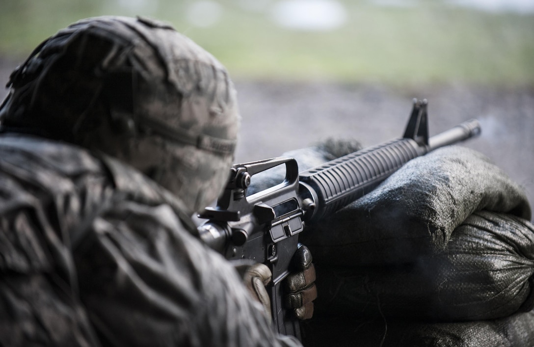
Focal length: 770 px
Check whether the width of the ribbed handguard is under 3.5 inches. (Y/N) Y
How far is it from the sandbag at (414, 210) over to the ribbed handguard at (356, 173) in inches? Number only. 5.5
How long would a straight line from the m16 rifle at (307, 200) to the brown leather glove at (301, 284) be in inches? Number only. 4.7
